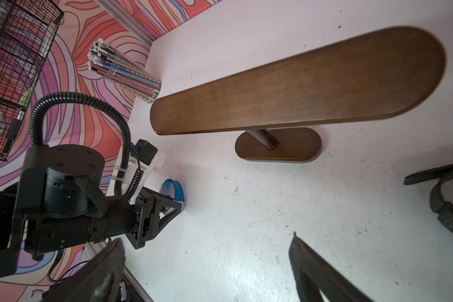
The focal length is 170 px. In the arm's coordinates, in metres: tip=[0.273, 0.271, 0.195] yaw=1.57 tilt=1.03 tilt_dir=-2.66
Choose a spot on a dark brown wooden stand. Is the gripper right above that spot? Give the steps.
Dark brown wooden stand: at (366, 78)
Spot straight below the gripper: (290, 236)
Error right in the image ≈ 0.091 m
Error up in the image ≈ 0.083 m
Image right, in the arm's axes = (cos(yaw), sin(yaw)) = (cos(1.57), sin(1.57)) = (0.001, 1.000)
Image up, in the arm's axes = (-sin(yaw), cos(yaw)) = (-1.000, 0.001)
Move = error right × image right + error up × image up = 0.091 × (0.001, 1.000) + 0.083 × (-1.000, 0.001) = (-0.083, 0.091) m
Target = tip + move = (0.273, 0.271) + (-0.083, 0.091) = (0.190, 0.362) m
Distance to move = √((-0.083)² + 0.091²) = 0.123 m
Lined up (within 0.02 m)? 0.123 ≥ 0.02, so no
